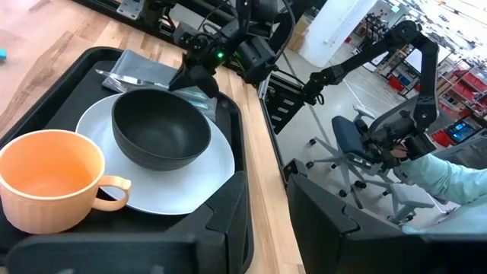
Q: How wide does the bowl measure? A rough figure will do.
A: 15 centimeters, roughly.
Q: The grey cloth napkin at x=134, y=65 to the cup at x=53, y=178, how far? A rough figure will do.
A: Somewhere around 31 centimeters.
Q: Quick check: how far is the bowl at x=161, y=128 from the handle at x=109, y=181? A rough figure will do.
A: Just about 17 centimeters.
